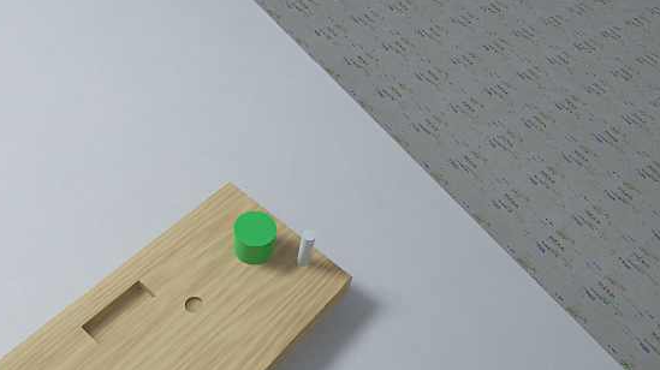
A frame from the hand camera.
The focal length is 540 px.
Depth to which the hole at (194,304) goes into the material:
0.4 centimeters
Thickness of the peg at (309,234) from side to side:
0.7 centimeters
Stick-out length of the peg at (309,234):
2.8 centimeters
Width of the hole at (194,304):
1.0 centimeters
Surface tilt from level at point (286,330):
0°
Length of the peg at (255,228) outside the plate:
2.0 centimeters
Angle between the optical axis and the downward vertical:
40°
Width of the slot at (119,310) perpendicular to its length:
1.4 centimeters
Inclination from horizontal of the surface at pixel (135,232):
0°
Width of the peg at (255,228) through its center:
2.4 centimeters
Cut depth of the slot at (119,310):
0.7 centimeters
